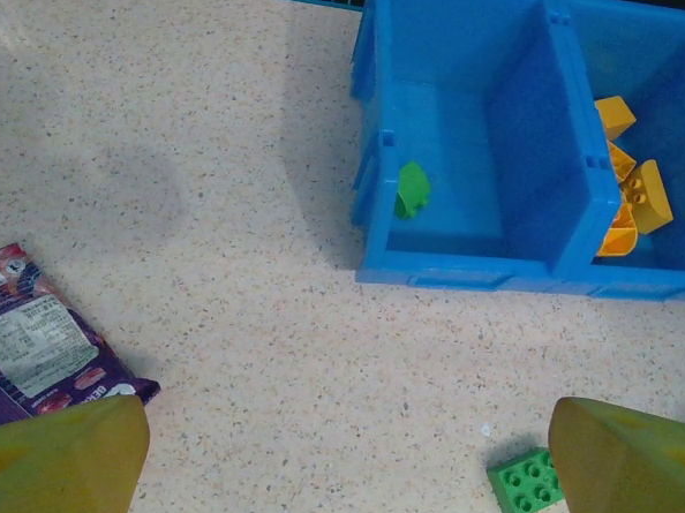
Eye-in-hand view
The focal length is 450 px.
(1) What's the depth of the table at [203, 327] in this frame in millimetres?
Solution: 330 millimeters
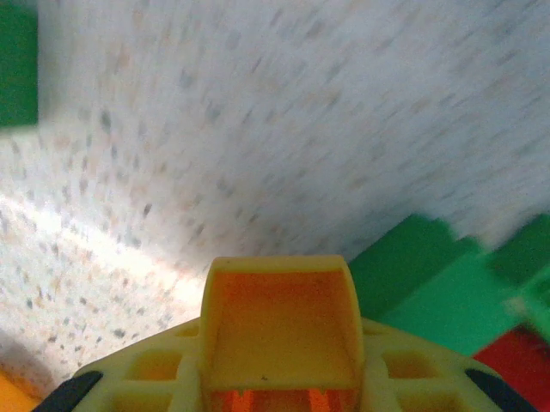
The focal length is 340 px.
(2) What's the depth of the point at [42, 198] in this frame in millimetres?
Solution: 103 millimeters
